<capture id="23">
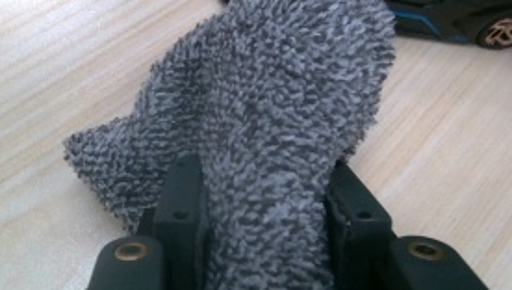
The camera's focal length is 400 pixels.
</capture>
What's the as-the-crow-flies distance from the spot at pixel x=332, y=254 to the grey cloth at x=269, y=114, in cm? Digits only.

2.9

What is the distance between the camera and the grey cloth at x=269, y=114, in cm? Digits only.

8.2

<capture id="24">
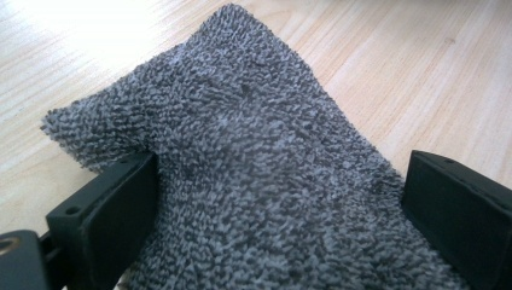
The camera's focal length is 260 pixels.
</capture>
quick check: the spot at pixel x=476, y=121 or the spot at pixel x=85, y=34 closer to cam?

spot at pixel x=476, y=121

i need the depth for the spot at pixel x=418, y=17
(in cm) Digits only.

16.3

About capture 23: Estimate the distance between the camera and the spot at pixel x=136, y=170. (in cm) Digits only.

9.3

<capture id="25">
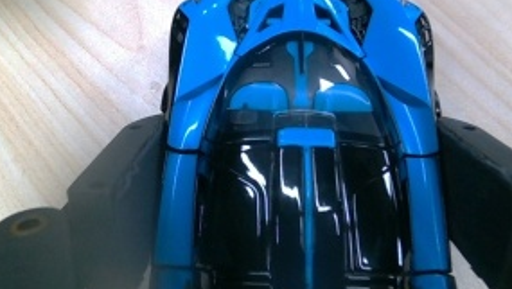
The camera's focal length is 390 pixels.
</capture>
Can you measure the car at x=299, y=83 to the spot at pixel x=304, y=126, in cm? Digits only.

1.1

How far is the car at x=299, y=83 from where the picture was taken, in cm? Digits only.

8.0

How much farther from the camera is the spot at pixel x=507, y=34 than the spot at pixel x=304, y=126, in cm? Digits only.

4.8

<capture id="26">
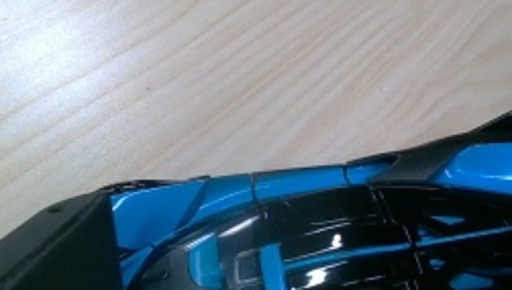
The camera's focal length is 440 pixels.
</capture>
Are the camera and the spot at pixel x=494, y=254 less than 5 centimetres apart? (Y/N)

N

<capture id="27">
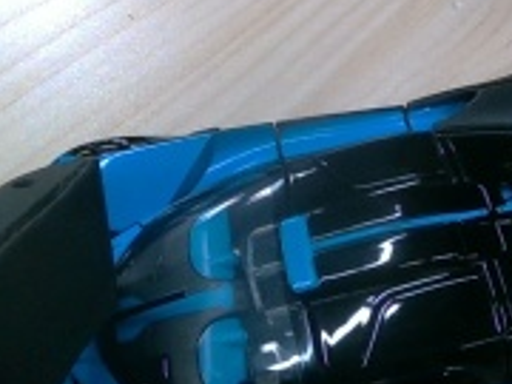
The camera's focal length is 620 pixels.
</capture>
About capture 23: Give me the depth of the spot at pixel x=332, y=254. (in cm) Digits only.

7.5

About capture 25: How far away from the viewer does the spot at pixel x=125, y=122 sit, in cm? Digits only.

11.7

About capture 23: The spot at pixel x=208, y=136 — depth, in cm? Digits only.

8.9

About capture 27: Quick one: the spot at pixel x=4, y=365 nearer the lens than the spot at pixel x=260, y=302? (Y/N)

Y

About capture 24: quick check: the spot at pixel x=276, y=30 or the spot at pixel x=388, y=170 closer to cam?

spot at pixel x=388, y=170

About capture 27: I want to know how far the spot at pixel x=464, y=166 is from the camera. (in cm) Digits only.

10.0

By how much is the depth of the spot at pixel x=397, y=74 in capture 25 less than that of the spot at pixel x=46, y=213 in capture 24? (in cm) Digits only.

2.0

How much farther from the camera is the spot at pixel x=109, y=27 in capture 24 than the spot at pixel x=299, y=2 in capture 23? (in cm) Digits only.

6.3

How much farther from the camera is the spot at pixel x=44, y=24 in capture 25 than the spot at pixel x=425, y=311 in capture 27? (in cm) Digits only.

3.6

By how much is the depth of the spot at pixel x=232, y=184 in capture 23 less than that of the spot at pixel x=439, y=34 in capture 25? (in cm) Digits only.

4.4

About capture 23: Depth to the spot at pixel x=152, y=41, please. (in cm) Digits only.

15.0

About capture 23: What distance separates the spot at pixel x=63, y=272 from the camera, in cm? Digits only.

10.7

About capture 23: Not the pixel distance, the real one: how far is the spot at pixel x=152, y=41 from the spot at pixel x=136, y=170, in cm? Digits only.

7.3

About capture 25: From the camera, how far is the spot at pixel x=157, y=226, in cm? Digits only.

8.1

